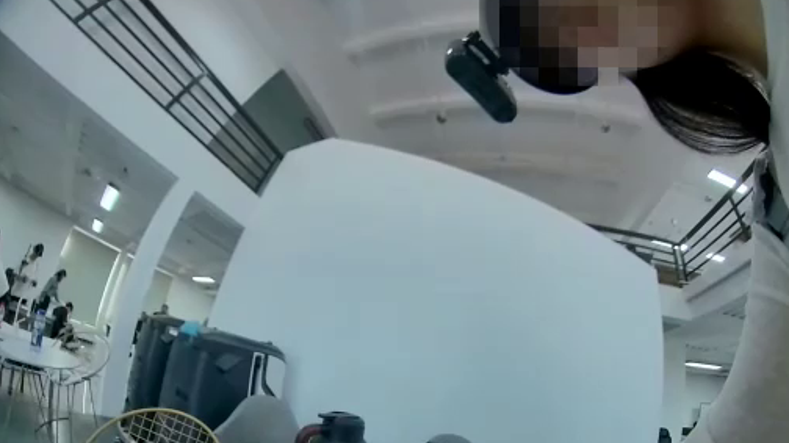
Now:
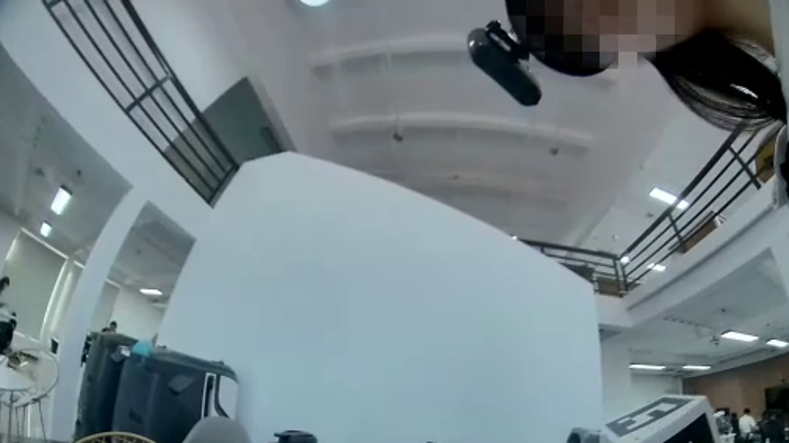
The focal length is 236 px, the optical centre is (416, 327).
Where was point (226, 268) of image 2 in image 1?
[274, 253]
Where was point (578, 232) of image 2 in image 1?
[633, 216]
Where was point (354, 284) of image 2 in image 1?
[403, 265]
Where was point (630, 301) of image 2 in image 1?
[689, 292]
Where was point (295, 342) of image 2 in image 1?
[342, 324]
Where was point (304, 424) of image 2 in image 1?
[351, 406]
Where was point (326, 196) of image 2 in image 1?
[372, 179]
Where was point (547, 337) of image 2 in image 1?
[607, 325]
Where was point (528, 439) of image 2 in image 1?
[582, 435]
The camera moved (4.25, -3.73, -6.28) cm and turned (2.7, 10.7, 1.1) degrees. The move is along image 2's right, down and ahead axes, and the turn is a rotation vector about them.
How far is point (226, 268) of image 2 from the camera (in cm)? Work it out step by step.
Same point in image 1: (274, 253)
Lens distortion: too large to triangulate
Estimated depth ~ 173.7 cm
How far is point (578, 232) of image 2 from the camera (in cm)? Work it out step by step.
Same point in image 1: (633, 216)
Lens distortion: too large to triangulate
Estimated depth ~ 510.2 cm
